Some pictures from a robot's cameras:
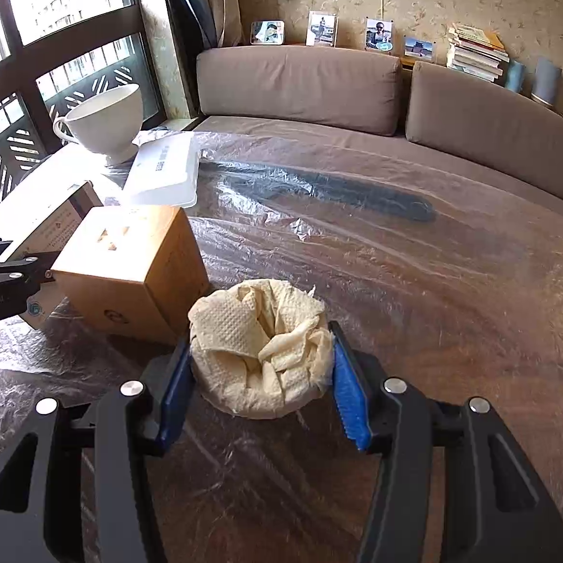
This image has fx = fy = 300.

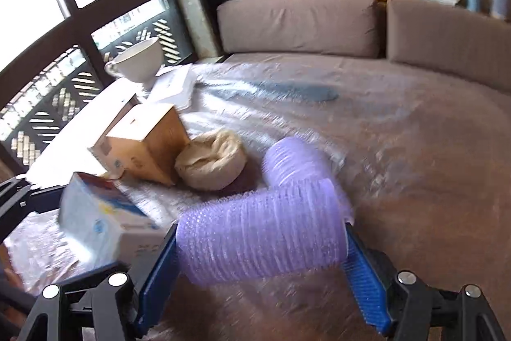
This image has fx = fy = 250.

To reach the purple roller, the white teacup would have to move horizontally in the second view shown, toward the right.
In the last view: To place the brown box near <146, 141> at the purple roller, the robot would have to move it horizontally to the right in the image.
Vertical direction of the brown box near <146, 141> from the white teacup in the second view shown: down
